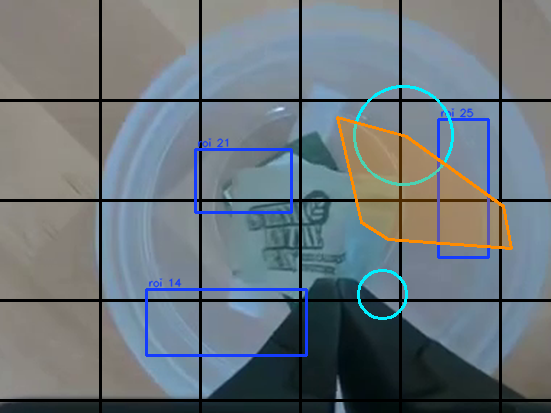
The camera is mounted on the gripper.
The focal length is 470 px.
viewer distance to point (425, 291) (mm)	166
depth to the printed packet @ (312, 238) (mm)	121
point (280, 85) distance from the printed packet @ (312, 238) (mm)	57
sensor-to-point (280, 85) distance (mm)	153
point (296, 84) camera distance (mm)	153
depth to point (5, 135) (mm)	157
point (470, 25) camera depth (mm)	150
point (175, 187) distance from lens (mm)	158
